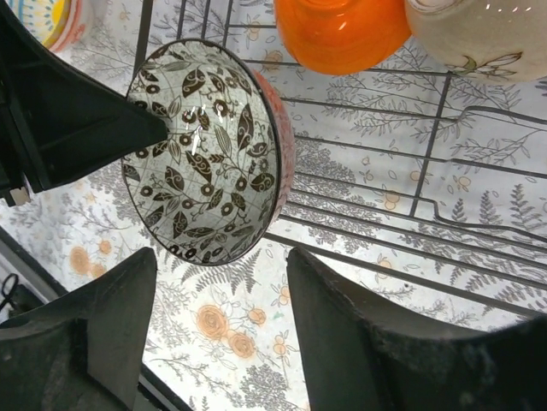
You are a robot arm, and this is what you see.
Input: If the gripper's fingertips can travel only 7 centimetres, is the beige bowl at (500, 40) within reach?
Options: Yes | No
Output: No
Input: If we moved the dish rack at (495, 246) instead of the camera, which way sideways would it need to go to be horizontally centred in the photo?
Options: left | right
Output: left
Input: Quick one: left or right to back the gripper off from the orange bowl at (341, 34)?
Options: left | right
Output: left
Input: Considering only the image's vertical axis, to reach the dish rack at (495, 246), which way does the orange bowl at (341, 34) need to move?
Options: down | up
Output: down
